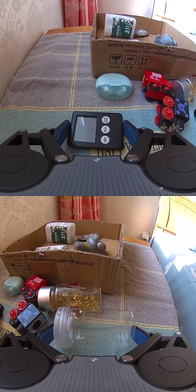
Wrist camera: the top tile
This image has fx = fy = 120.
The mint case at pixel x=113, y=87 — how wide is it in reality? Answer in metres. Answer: 0.06 metres
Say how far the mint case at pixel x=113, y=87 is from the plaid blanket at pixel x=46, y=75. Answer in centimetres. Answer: 13 centimetres
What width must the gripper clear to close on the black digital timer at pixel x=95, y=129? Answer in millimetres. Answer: 65 millimetres
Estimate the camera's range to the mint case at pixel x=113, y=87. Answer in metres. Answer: 0.18 metres
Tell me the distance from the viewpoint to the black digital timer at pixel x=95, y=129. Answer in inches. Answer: 6 inches
